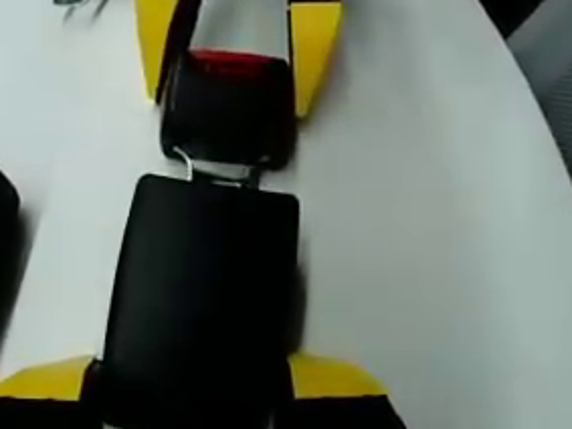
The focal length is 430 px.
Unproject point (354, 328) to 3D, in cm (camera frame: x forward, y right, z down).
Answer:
(14.1, 2.4, 3.9)

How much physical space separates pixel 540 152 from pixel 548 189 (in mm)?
23

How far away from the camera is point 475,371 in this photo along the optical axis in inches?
5.53

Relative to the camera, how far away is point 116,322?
0.105m

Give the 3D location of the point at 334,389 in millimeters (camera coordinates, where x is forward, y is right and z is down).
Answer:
(95, 13, 41)

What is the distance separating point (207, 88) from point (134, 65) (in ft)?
0.188

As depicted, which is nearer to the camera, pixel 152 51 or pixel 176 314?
pixel 176 314

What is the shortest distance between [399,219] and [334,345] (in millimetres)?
56

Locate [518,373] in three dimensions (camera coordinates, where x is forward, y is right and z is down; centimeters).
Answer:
(14.2, 9.4, 6.3)

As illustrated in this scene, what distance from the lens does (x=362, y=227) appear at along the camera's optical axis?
0.161m

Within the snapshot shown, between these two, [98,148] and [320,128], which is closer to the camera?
[98,148]

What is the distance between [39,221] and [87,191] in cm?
2.2

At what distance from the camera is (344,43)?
0.215 meters

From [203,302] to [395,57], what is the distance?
0.174 metres

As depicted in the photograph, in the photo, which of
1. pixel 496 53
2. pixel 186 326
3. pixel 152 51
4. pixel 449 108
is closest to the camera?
pixel 186 326

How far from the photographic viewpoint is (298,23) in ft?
0.521

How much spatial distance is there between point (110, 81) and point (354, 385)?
0.527 ft

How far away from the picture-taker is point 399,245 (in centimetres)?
16.0

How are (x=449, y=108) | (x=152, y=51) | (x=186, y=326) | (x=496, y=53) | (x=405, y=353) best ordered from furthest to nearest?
(x=496, y=53) → (x=449, y=108) → (x=152, y=51) → (x=405, y=353) → (x=186, y=326)

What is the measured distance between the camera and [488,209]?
0.176 m

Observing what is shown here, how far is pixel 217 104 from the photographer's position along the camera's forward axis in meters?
0.151

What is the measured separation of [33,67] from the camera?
0.172 meters

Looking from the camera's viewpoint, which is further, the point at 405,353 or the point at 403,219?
the point at 403,219
